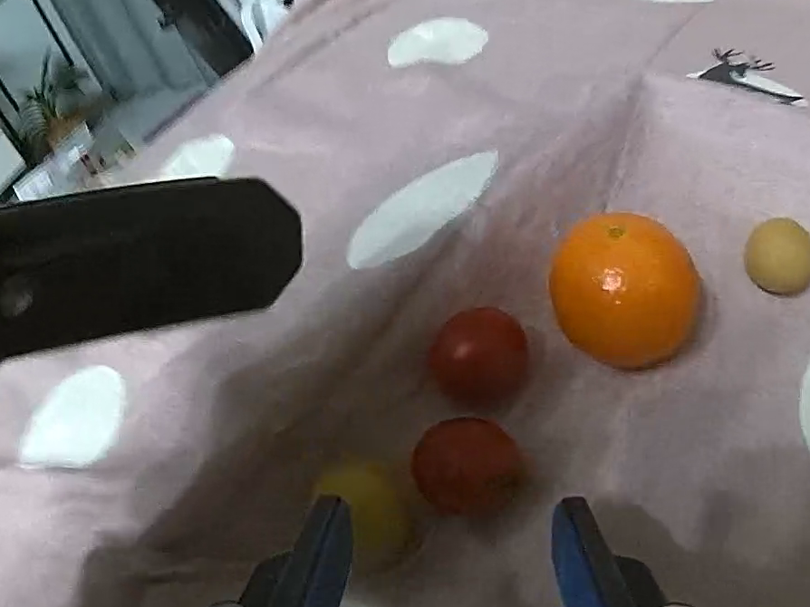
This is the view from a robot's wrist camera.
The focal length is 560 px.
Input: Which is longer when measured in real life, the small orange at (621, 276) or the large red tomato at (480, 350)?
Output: small orange
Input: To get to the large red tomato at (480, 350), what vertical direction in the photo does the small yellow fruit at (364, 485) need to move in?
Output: up
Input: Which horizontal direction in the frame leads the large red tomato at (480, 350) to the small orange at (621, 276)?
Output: right
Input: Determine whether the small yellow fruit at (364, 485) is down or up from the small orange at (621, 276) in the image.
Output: down
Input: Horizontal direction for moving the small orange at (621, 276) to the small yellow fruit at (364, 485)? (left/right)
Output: left
